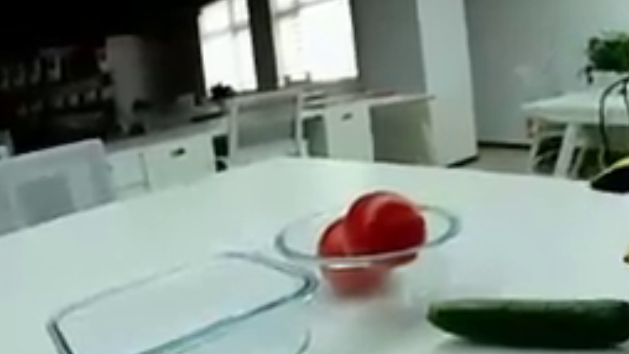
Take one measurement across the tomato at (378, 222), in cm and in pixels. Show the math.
True span ≈ 6.4 cm
Endpoints: (345, 222), (424, 222)
Span in pixels = 424 - 345 = 79 px
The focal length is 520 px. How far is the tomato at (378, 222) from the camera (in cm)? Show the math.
Distance from the camera = focal length * true span / span in pixels = 520 * 6.4 / 79 = 42.1 cm
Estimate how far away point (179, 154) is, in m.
2.61
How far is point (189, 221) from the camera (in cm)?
85.3
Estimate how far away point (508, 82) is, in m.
4.90
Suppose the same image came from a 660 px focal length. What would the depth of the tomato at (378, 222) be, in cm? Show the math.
Distance from the camera = focal length * true span / span in pixels = 660 * 6.4 / 79 = 53.5 cm
